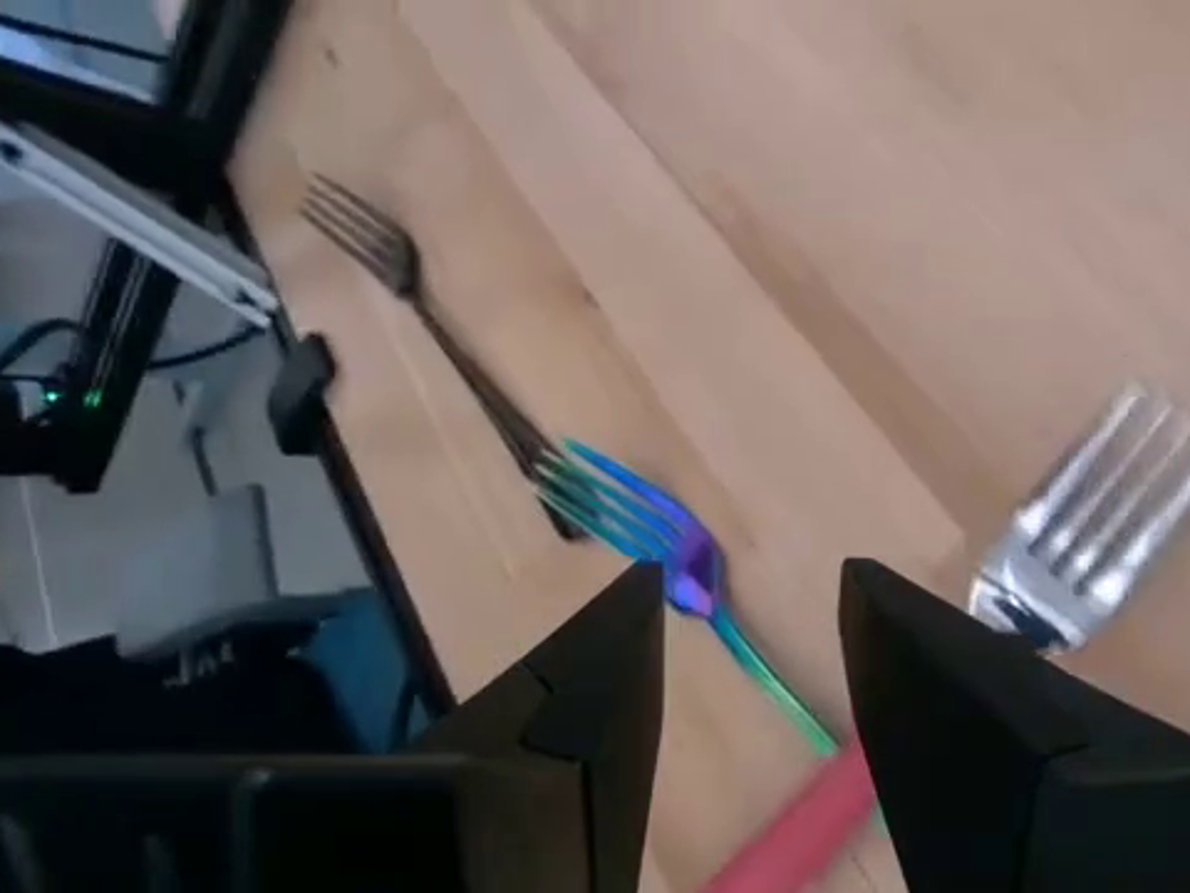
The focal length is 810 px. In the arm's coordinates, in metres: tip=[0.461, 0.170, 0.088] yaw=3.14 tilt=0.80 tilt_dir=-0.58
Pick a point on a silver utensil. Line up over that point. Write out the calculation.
Silver utensil: pixel (1092, 529)
Where the gripper would land: (988, 552)
Error right in the picture ~ 0.020 m
Error up in the picture ~ 0.006 m
Picture right, in the arm's axes = (cos(yaw), sin(yaw)) = (cos(3.14), sin(3.14)) = (-1.000, 0.002)
Picture up, in the arm's axes = (-sin(yaw), cos(yaw)) = (-0.002, -1.000)
Move = error right * picture right + error up * picture up = 0.020 * (-1.000, 0.002) + 0.006 * (-0.002, -1.000) = (-0.020, -0.006) m
Target = tip + move = (0.461, 0.170) + (-0.020, -0.006) = (0.441, 0.164) m
Distance to move = sqrt((-0.020)**2 + (-0.006)**2) = 0.021 m
Lined up before moving (within 0.02 m)? 0.021 >= 0.02, so no
